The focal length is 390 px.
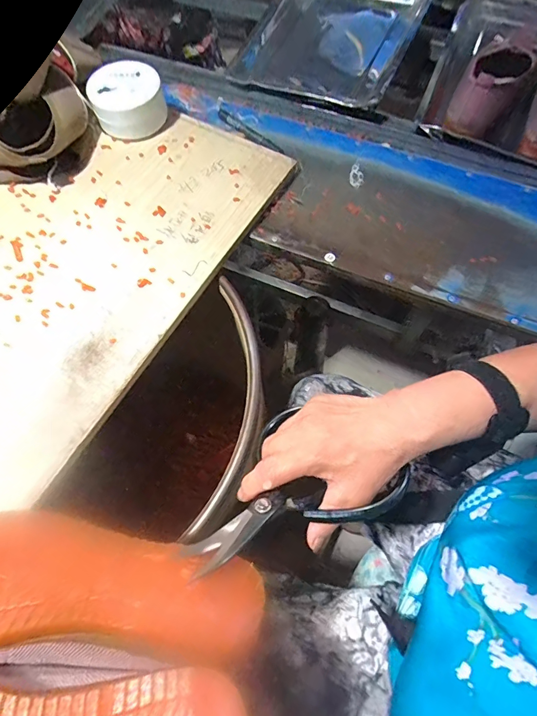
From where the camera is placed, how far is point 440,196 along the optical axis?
574 mm

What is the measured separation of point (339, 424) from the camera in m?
0.291

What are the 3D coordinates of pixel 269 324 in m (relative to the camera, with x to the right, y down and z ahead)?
(0.002, -0.098, 1.132)

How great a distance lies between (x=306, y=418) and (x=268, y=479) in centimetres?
5.4

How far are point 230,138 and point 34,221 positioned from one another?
30.7 centimetres

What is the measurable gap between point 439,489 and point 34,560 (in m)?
0.368

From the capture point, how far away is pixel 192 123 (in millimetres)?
609

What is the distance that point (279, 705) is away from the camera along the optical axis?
1.115 feet

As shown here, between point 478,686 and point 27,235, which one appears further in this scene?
point 27,235

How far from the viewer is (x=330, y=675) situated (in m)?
0.347

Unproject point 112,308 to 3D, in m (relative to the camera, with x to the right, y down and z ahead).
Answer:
(-0.186, -0.058, 0.465)

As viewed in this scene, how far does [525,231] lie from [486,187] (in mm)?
102

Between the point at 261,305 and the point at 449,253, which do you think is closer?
the point at 449,253

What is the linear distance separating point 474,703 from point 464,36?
40.01 inches

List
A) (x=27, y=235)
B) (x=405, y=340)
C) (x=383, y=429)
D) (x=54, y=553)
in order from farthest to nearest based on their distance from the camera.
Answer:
(x=405, y=340) → (x=27, y=235) → (x=383, y=429) → (x=54, y=553)

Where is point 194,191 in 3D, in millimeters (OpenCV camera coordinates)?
(-105, -236, 553)

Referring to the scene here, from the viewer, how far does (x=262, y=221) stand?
55.0 cm

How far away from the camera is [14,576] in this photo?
0.230 meters

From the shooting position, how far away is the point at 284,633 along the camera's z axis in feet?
1.270

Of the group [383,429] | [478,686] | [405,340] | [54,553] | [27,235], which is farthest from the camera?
[405,340]

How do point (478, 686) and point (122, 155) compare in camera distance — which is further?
point (122, 155)

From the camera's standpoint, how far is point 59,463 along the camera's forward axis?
1.308 feet

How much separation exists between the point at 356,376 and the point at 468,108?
0.686m
